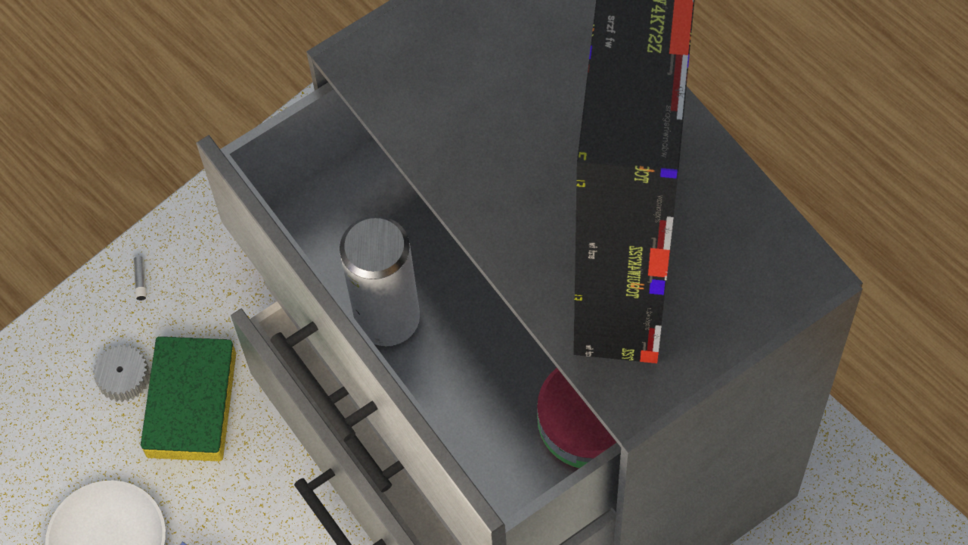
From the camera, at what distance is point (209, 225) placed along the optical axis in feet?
6.696

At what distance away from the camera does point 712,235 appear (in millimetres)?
1514

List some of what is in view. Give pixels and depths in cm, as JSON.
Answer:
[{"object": "sponge", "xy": [188, 399], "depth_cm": 192.7}, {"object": "can", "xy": [380, 279], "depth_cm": 152.6}]

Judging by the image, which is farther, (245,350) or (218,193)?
(245,350)

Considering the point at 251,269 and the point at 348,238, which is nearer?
the point at 348,238

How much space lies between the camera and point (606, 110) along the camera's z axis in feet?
4.032

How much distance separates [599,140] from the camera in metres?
1.220

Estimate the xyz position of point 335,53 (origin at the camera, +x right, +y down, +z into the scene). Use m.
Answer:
(-0.116, -0.171, 1.594)

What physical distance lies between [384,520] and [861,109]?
131.8 cm

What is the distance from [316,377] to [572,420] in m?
0.446

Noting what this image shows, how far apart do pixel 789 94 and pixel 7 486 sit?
134.7 cm

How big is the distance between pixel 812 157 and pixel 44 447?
126.4cm

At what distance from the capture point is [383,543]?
180.5 centimetres

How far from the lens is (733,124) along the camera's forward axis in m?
2.826

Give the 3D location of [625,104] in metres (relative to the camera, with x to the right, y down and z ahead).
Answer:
(0.086, -0.101, 1.230)

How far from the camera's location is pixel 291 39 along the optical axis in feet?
9.546

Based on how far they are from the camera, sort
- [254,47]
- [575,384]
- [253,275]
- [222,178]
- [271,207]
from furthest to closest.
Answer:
[254,47] > [253,275] > [271,207] > [222,178] > [575,384]

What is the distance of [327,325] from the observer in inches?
60.16
